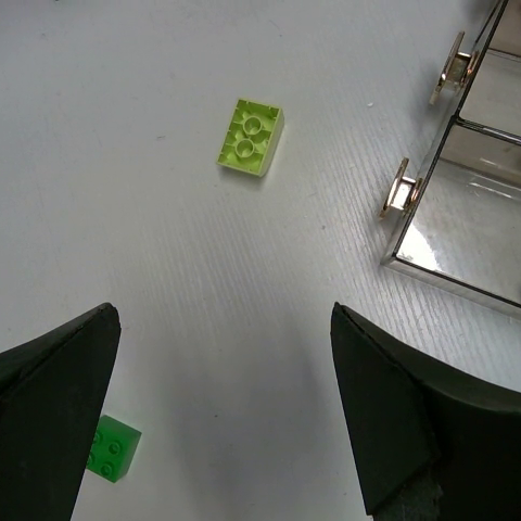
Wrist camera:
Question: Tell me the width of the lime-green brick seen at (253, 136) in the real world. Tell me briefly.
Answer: Best guess: 3.5 cm.

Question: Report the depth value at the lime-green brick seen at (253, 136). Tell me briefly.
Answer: Approximately 28.4 cm.

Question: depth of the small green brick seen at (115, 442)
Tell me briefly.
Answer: I'd estimate 29.3 cm.

